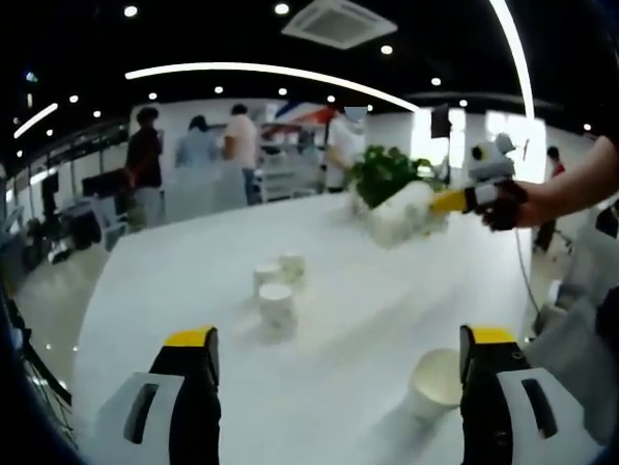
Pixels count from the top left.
### What's the as-the-crow-flies distance from the spot at pixel [469, 97] to the bench at [189, 282]?
~539.7 cm

### What distance separates the bench at [189, 282] from the camera?
~48.3 cm

### What distance separates the lone cup at [433, 381] from the camera?
~15.2 cm

### delta depth the spot at pixel [343, 165] vs the spot at pixel [280, 243]?
~89.2 cm

### Check if the spot at pixel [224, 166] is closer to camera than the spot at pixel [469, 97].
Yes

